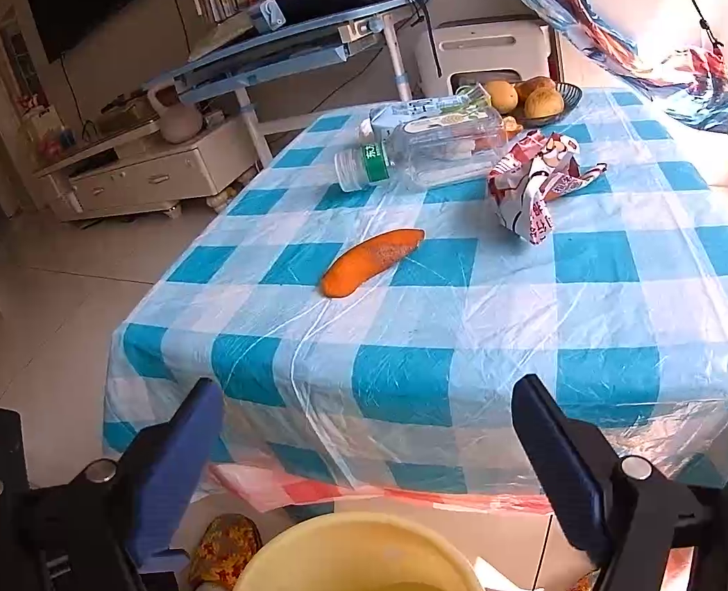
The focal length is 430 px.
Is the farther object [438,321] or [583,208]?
[583,208]

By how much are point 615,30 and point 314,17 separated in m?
0.73

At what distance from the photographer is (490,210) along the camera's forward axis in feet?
1.09

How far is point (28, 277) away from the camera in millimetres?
1803

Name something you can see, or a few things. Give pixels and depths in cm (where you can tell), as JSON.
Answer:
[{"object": "clear plastic bottle", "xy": [424, 148]}, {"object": "crumpled red-and-white wrapper", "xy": [538, 193], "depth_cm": 25.4}, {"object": "orange peel strip", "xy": [372, 262], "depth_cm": 29.8}, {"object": "worktop", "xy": [597, 293], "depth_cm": 22.6}]

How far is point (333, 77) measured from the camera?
1371mm

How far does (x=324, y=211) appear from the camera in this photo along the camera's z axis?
400 millimetres

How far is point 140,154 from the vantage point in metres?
1.55

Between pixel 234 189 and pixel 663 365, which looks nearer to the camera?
pixel 663 365

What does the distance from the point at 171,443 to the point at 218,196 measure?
61.89 inches

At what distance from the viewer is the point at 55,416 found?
0.93m

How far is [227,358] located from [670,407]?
0.27 meters

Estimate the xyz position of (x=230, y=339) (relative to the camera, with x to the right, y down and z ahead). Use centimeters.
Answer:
(-9.1, 3.1, 28.3)

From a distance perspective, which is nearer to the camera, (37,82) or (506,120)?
(506,120)

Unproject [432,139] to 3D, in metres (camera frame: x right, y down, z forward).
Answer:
(0.059, -0.135, 0.349)

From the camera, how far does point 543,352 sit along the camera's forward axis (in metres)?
0.21

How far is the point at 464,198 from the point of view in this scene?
0.36 m

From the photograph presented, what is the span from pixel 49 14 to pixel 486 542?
9.406 feet
